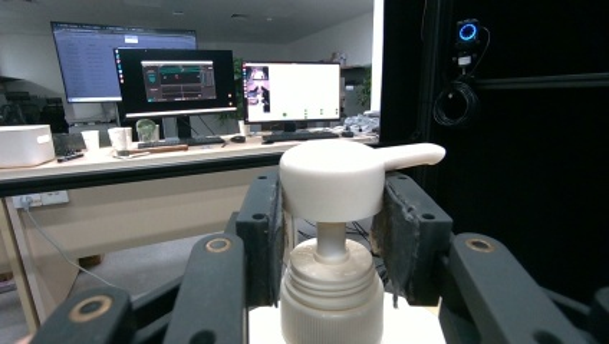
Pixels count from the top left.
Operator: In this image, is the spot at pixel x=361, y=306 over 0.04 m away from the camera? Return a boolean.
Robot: true
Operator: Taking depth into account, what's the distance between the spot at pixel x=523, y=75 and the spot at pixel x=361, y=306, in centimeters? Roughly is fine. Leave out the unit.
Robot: 125
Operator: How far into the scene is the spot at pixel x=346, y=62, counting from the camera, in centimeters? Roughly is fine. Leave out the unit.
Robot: 538
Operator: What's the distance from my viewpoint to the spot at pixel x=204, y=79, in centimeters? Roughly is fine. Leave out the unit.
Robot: 170
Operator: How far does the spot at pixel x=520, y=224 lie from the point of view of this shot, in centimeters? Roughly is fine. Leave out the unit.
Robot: 112
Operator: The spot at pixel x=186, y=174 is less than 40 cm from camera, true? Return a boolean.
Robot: false
